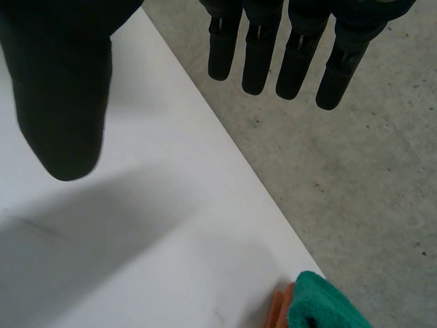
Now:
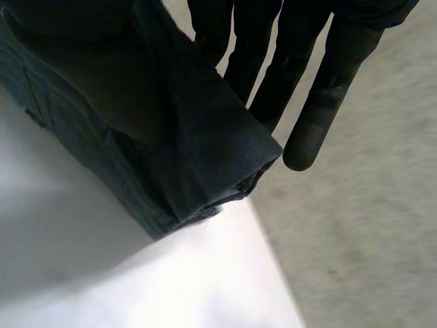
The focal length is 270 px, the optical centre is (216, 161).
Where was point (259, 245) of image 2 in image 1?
[244, 175]
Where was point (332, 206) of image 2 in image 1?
[307, 123]
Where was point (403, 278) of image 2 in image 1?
[378, 176]
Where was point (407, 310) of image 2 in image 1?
[384, 203]
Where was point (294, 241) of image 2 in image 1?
[277, 165]
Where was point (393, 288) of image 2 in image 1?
[371, 187]
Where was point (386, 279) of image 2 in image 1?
[364, 181]
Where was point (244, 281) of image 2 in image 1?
[230, 207]
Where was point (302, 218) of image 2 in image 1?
[281, 142]
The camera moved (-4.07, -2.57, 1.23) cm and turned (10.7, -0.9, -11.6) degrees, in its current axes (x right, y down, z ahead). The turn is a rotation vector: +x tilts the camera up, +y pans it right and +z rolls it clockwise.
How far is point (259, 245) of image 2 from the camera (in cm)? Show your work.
Match in image 1: (244, 175)
Lens distortion: small
Without the rotation = (244, 175) rotated by (-10.7, 0.9, 11.6) degrees = (240, 232)
Shift in x = 240 - 259 = -19 px
Pixels from centre = 240 - 216 = 24 px
Depth = (focal length * move right - pixels from centre * move ahead) / shift = (270 * (-4.07) - 24 * 1.23) / (-19) = (-1098.9 - 29.52) / (-19) = -1128.42 / (-19) = 59.4 cm
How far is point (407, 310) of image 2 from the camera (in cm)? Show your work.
Match in image 1: (384, 203)
Lens distortion: small
Without the rotation = (384, 203) rotated by (-10.7, 0.9, 11.6) degrees = (382, 294)
Shift in x = 382 - 407 = -25 px
Pixels from centre = 382 - 216 = 166 px
Depth = (focal length * move right - pixels from centre * move ahead) / shift = (270 * (-4.07) - 166 * 1.23) / (-25) = (-1098.9 - 204.18) / (-25) = -1303.08 / (-25) = 52.1 cm
